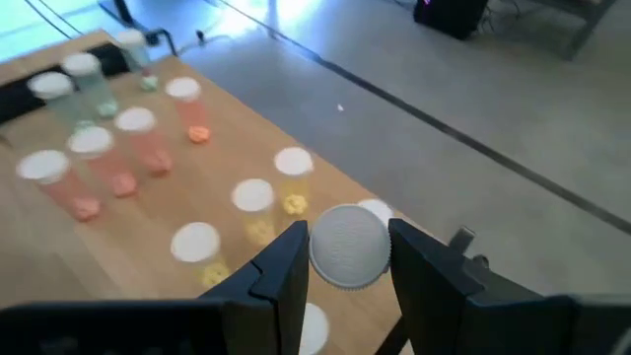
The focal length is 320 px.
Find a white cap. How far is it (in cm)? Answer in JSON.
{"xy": [347, 247], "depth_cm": 9.7}
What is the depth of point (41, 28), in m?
2.170
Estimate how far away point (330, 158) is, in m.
1.639
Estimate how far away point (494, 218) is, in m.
1.474
